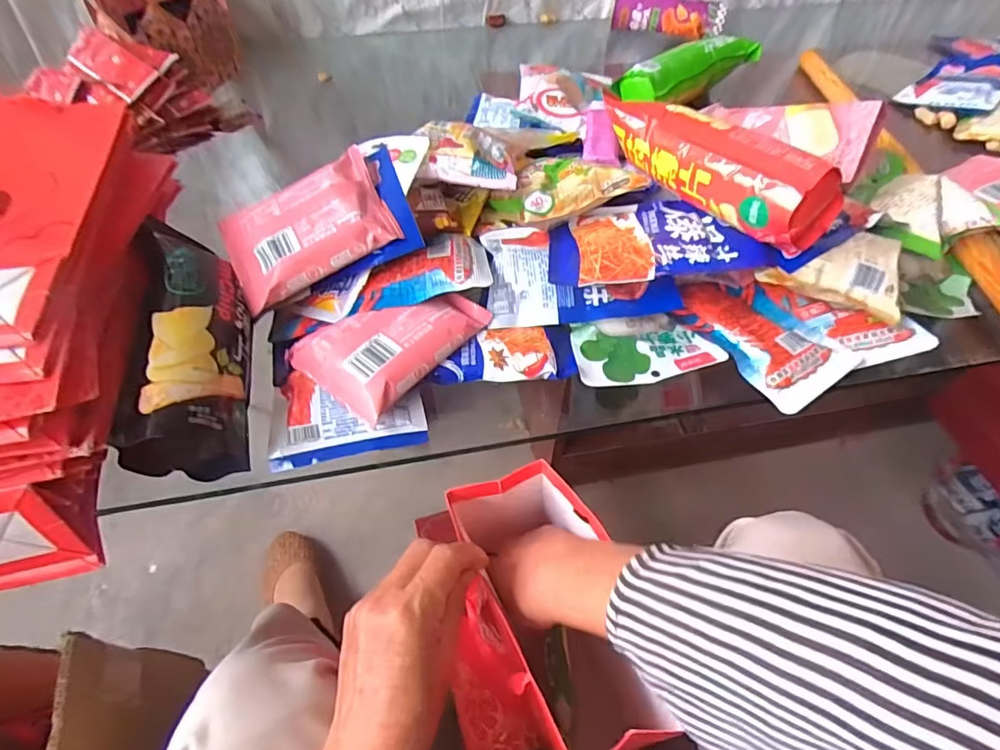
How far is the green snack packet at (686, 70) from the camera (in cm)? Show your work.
Edge pixels: (624, 100), (757, 41)
True size: about 18.7 cm
Size in pixels = sqrt((757 - 624)^2 + (100 - 41)^2) = 145 px
Focal length: about 520 px
Depth = focal length * true size / size in pixels = 520 * 18.7 / 145 = 67.1 cm
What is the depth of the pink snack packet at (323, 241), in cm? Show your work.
Edge pixels: (234, 269), (377, 191)
True size: about 13.8 cm
Size in pixels = sqrt((377 - 234)^2 + (269 - 191)^2) = 163 px
Depth = focal length * true size / size in pixels = 520 * 13.8 / 163 = 44.0 cm
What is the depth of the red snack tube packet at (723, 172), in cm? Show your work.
Edge pixels: (603, 98), (841, 210)
True size: about 22.3 cm
Size in pixels = sqrt((841 - 603)^2 + (210 - 98)^2) = 263 px
Depth = focal length * true size / size in pixels = 520 * 22.3 / 263 = 44.1 cm
